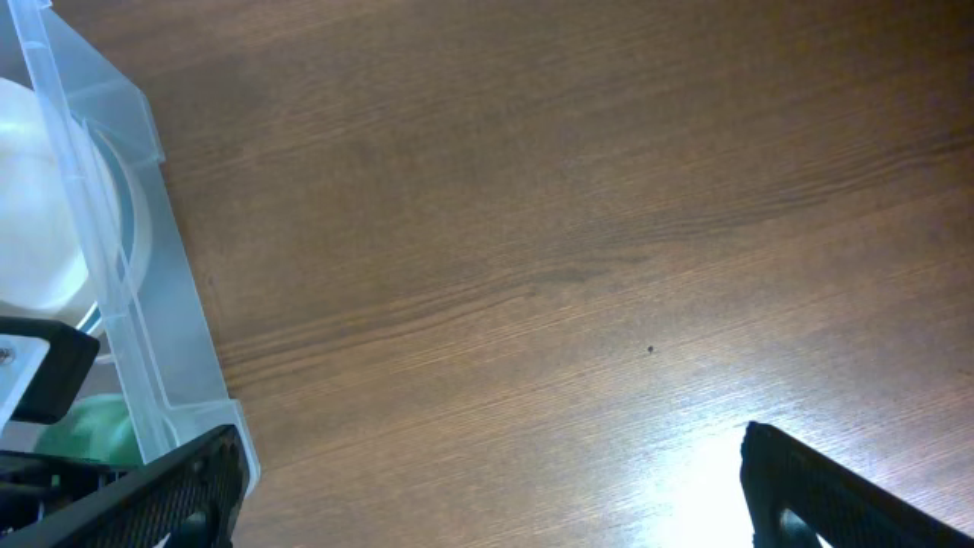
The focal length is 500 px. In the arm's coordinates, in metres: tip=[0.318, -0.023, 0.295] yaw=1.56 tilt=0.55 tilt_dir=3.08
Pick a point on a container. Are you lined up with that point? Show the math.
Container: pixel (99, 151)
Going straight down, the gripper lands at: (472, 360)
Offset right in the image ~ -0.246 m
Offset up in the image ~ 0.137 m
Image right, in the arm's axes = (cos(yaw), sin(yaw)) = (cos(1.56), sin(1.56)) = (0.011, 1.000)
Image up, in the arm's axes = (-sin(yaw), cos(yaw)) = (-1.000, 0.011)
Move = offset right * image right + offset up * image up = -0.246 * (0.011, 1.000) + 0.137 * (-1.000, 0.011) = (-0.140, -0.244) m
New position = tip + move = (0.318, -0.023) + (-0.140, -0.244) = (0.178, -0.267) m
Length of the move = sqrt((-0.140)**2 + (-0.244)**2) = 0.281 m
Lined up (within 0.02 m)? 0.281 >= 0.02, so no
